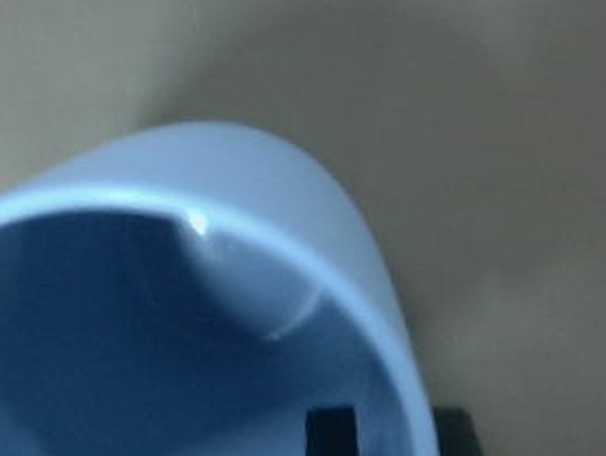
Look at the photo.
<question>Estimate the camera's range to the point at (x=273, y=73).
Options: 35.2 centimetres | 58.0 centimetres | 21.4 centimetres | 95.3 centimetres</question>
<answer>21.4 centimetres</answer>
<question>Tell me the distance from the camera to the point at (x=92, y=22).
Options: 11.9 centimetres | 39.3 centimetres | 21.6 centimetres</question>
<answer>21.6 centimetres</answer>
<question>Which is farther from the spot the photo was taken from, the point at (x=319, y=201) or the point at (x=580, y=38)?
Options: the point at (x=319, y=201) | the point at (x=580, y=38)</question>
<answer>the point at (x=580, y=38)</answer>
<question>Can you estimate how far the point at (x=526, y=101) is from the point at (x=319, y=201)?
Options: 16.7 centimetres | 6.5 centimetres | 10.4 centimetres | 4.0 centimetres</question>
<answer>6.5 centimetres</answer>
